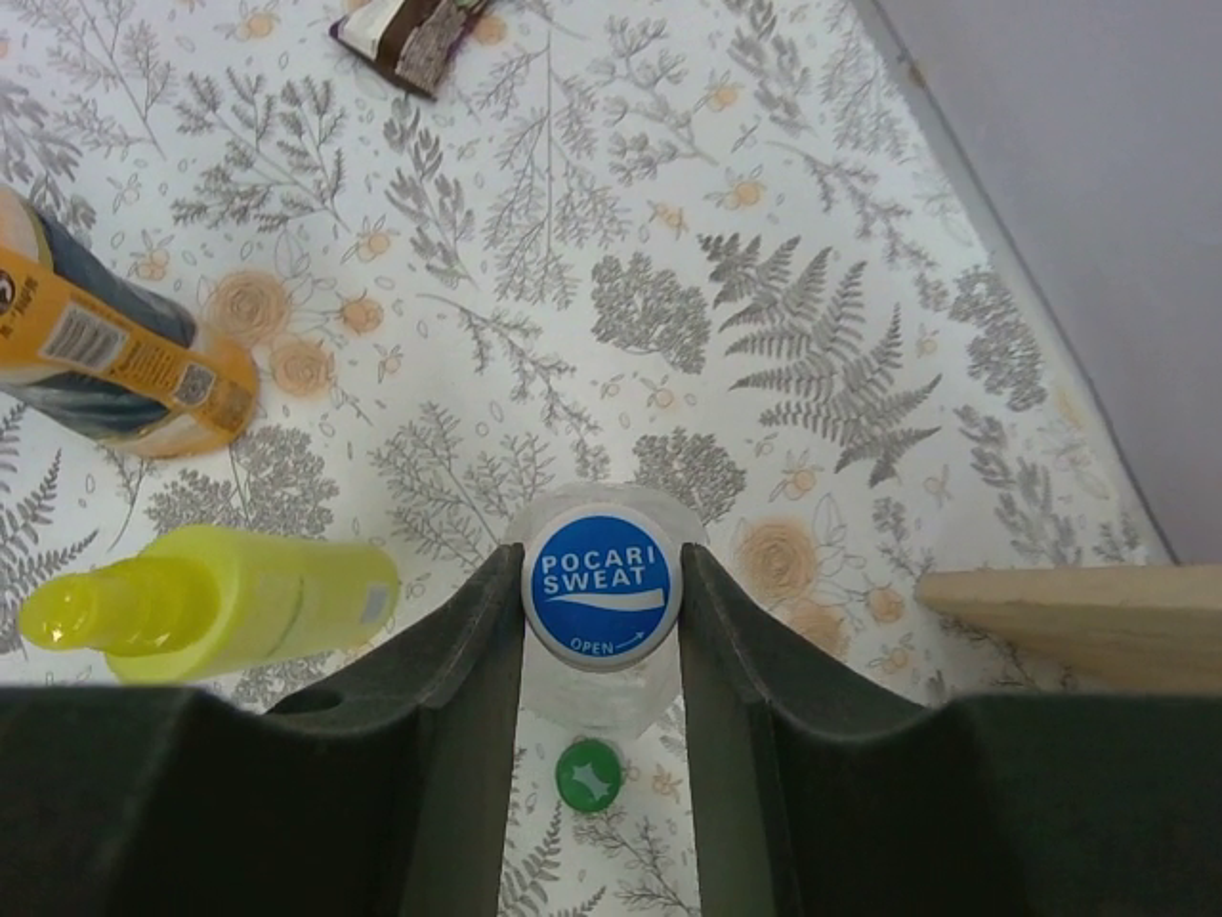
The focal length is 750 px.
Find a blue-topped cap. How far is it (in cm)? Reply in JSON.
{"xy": [600, 577], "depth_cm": 12.8}
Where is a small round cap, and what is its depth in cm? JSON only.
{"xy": [587, 768], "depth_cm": 33.4}
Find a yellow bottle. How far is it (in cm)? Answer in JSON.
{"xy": [214, 600], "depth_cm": 18.4}
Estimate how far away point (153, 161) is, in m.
0.377
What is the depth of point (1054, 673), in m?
0.369
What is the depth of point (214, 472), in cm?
35.5
